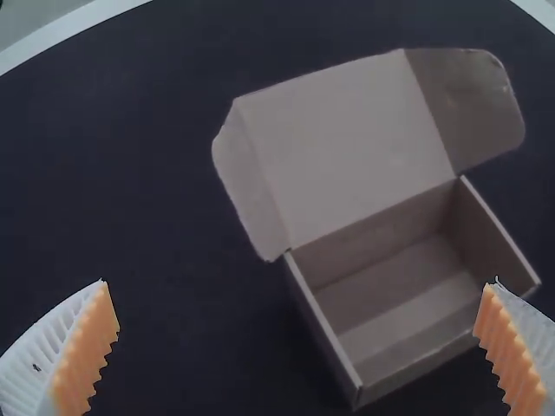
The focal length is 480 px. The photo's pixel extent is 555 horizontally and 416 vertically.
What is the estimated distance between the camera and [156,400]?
0.393 metres

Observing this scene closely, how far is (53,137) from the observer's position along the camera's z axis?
0.605 metres

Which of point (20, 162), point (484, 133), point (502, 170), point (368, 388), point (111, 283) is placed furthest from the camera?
point (20, 162)

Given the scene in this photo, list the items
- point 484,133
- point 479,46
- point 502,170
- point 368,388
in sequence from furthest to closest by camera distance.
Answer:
1. point 479,46
2. point 502,170
3. point 484,133
4. point 368,388

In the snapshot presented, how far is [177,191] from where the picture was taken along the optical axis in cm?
52.8

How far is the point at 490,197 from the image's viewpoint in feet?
1.630

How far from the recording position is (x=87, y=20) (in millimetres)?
811

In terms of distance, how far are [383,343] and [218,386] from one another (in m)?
0.153

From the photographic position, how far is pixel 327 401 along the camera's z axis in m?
0.387

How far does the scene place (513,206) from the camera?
48.7 cm

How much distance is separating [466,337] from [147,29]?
0.704 meters

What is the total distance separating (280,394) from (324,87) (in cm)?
26.4

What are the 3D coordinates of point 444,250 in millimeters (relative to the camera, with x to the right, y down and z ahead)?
(146, 34, 461)

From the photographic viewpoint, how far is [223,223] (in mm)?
500

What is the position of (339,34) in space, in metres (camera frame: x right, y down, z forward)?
(0.062, -0.279, 0.683)

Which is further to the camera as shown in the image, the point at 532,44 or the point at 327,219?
the point at 532,44

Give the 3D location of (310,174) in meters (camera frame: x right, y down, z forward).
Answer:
(0.008, -0.033, 0.376)

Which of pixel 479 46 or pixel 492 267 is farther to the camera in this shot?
pixel 479 46

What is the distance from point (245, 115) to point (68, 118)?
1.339 feet

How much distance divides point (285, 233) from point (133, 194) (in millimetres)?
248

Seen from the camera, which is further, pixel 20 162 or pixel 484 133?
pixel 20 162

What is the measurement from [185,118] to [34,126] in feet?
0.877

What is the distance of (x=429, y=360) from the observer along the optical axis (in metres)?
0.336
